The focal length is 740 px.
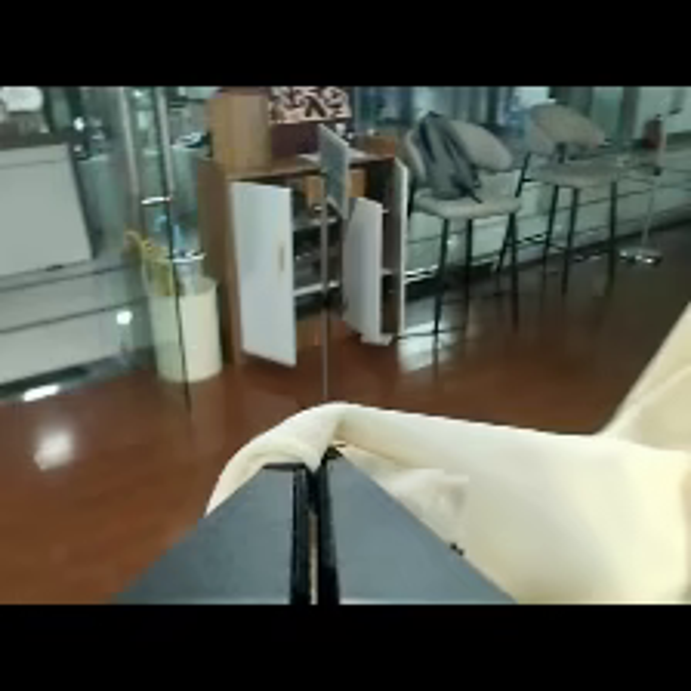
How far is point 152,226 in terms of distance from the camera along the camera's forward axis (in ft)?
9.329

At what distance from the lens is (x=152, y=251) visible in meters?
2.881
